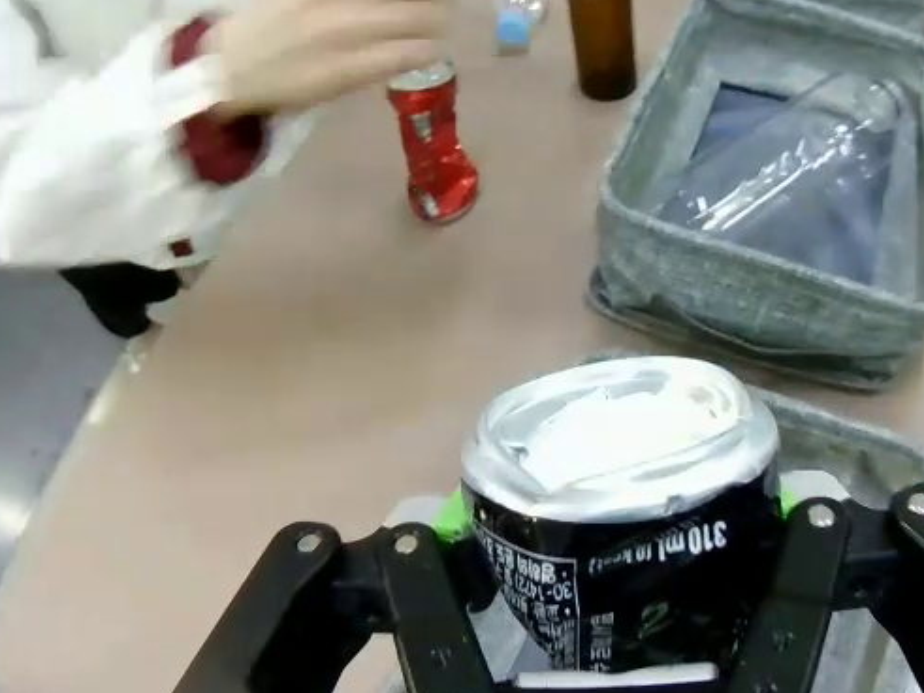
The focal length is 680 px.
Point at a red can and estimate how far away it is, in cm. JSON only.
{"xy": [443, 176], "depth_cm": 51.8}
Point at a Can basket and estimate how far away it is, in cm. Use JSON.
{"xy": [676, 283], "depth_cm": 38.5}
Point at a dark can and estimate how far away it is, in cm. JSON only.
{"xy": [623, 481], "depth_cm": 9.8}
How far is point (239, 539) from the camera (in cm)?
41.2
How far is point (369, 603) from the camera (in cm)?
10.0
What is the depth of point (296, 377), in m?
0.482
